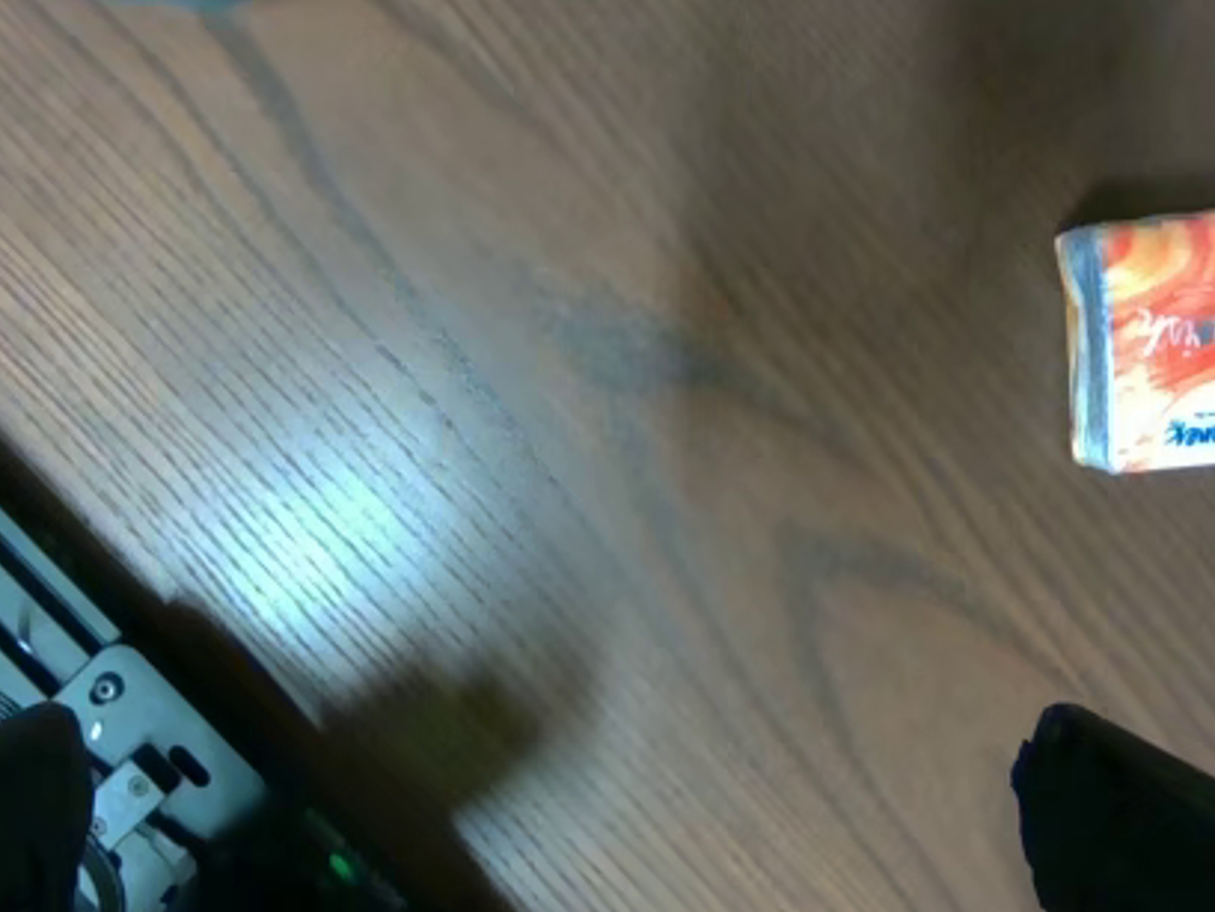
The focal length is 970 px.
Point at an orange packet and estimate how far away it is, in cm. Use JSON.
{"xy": [1168, 277], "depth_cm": 26.9}
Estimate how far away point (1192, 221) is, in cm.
26.9
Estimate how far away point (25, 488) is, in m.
0.324
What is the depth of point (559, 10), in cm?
30.4
